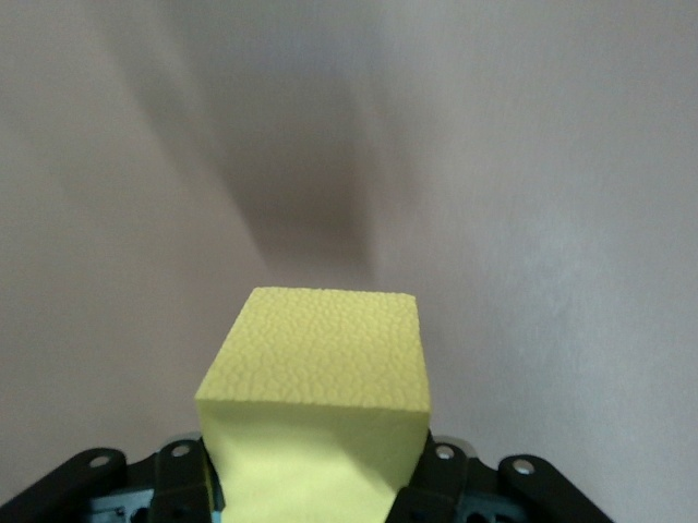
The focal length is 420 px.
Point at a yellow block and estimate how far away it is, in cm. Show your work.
Pixel: (313, 392)
Edges: (197, 405), (429, 405)
Apparent size = 429 - 197 = 232 px
True size ~ 5.8 cm
Depth = focal length * true size / apparent size = 420 * 5.8 / 232 = 10.5 cm
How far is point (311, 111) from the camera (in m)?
0.212
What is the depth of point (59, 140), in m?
0.243
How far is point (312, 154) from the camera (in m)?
0.220
